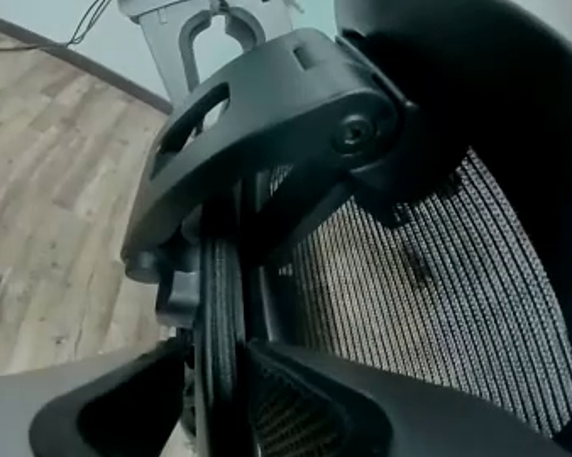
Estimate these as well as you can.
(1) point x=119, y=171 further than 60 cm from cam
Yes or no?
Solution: Yes.
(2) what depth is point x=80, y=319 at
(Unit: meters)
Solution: 0.675 m.
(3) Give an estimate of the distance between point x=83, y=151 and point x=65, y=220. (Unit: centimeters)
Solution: 40.8 cm.
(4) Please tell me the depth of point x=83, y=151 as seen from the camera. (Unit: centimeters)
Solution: 93.7 cm.
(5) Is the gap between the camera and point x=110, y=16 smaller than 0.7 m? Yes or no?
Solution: No.
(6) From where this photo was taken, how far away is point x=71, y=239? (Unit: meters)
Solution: 0.756 m.
